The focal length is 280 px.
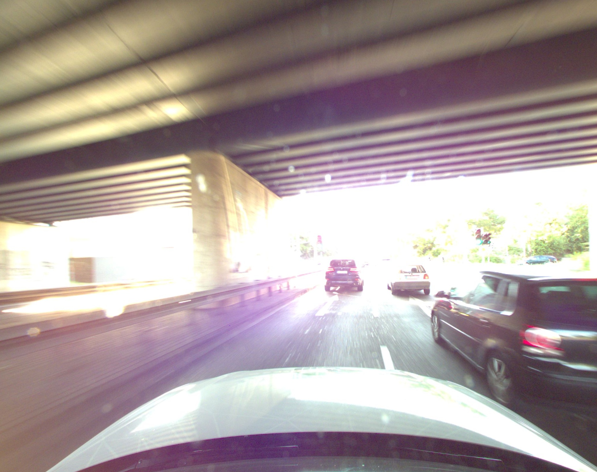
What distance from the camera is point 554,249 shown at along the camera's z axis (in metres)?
47.1

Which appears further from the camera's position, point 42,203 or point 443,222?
point 443,222

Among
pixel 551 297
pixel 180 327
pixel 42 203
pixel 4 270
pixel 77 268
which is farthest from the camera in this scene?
pixel 77 268

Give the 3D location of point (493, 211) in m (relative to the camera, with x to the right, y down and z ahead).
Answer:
(50.31, -6.05, 71.16)

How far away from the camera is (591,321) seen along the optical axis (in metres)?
2.12

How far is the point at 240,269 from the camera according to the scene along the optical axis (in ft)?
32.4

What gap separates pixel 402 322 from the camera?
22.3 ft

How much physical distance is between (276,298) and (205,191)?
4.46 meters

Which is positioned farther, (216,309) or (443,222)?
(443,222)

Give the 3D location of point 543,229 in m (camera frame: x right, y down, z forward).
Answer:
(35.84, -0.97, 39.86)

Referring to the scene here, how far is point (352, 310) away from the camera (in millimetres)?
8544

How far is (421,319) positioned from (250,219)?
23.1ft

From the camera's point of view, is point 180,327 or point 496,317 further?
point 180,327

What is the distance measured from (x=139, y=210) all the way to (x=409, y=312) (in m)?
19.4

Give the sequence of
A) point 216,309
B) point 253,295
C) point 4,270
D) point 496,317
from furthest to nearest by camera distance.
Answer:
1. point 4,270
2. point 253,295
3. point 216,309
4. point 496,317

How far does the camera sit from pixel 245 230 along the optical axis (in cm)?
1062

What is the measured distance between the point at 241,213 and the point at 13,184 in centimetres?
1153

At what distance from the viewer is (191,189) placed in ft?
29.6

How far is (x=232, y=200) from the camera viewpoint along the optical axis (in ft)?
32.1

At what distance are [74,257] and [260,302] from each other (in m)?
27.1

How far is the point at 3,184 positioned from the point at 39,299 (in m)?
8.85

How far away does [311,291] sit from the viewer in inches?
563

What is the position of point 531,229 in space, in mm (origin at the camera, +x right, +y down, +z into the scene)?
(34529, -872, 40360)
